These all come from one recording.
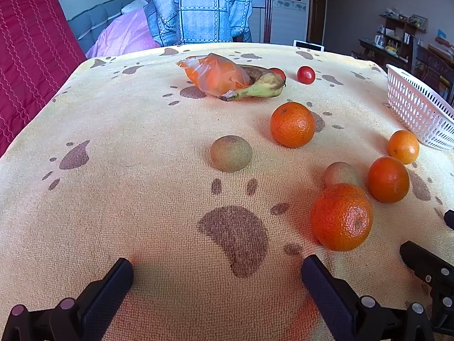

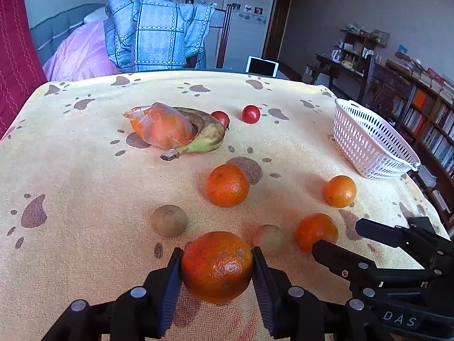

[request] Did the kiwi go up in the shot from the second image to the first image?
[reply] yes
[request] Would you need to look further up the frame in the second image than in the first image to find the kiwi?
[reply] no
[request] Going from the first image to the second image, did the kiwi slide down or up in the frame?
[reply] down
